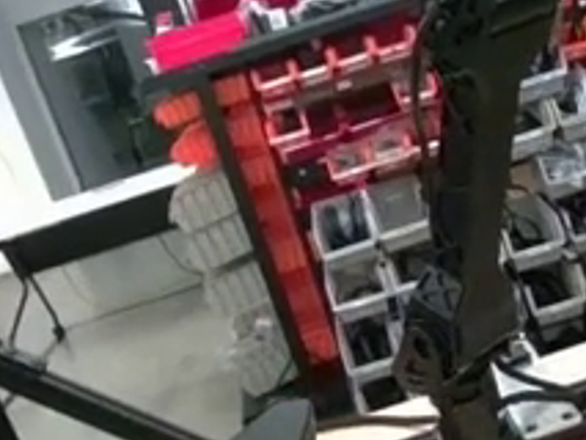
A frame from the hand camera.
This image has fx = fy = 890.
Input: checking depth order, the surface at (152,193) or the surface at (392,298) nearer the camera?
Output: the surface at (392,298)
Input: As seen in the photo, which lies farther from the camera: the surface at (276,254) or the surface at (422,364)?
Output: the surface at (276,254)
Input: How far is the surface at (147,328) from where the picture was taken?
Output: 4.47 m
